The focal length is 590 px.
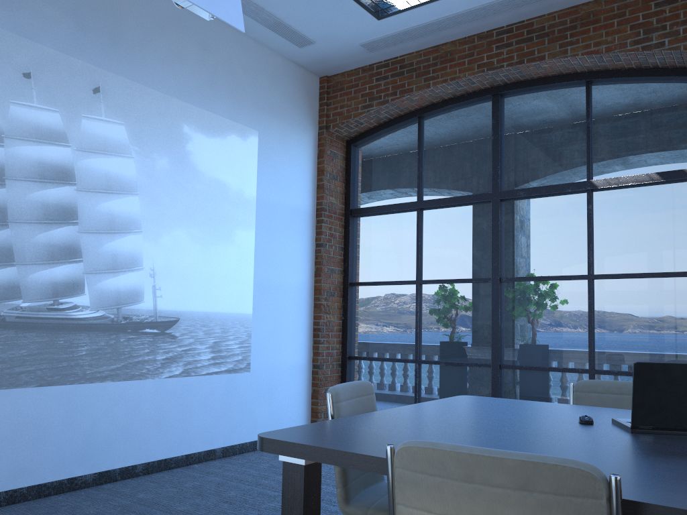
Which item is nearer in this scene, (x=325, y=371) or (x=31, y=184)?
(x=31, y=184)

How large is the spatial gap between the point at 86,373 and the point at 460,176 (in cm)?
397

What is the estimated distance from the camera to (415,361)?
20.4 feet

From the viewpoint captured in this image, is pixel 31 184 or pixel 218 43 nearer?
pixel 31 184

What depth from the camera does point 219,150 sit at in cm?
543

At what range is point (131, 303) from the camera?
4.65 metres

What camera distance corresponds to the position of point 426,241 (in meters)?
6.29

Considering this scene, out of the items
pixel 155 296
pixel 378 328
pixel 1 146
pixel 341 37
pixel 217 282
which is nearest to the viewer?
pixel 1 146

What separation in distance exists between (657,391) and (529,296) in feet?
11.0

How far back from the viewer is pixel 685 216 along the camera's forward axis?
4.90 meters

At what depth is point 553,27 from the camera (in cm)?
520

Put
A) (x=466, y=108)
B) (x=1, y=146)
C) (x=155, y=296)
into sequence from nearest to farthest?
(x=1, y=146) < (x=155, y=296) < (x=466, y=108)

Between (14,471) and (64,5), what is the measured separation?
3253 mm

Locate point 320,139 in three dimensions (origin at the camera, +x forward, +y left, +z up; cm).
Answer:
(662, 26, 158)

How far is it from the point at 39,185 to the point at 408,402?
159 inches

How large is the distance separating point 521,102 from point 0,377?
5.00 meters

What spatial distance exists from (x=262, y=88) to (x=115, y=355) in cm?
300

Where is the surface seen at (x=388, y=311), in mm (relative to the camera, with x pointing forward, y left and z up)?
(6496, -495, -331)

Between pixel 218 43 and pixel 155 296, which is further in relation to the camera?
pixel 218 43

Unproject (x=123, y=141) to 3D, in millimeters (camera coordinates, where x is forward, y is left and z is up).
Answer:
(4633, 1712, 1092)

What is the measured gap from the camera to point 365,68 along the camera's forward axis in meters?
6.37

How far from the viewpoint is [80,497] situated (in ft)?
13.3

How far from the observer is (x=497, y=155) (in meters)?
5.83
